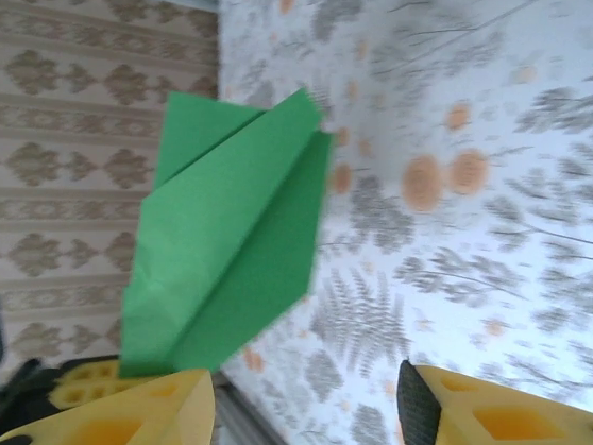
depth order point (x=451, y=120) vs point (x=157, y=238) - farther = Point (x=451, y=120)
depth to point (x=230, y=134) = 20 cm
depth gap point (x=233, y=66) vs point (x=281, y=108) = 49 cm
distant one of point (x=443, y=425), point (x=268, y=182) = Point (x=268, y=182)
point (x=451, y=120) to point (x=233, y=66) straight line = 49 cm
Euclidean distance point (x=268, y=182) to point (x=443, y=425) = 15 cm
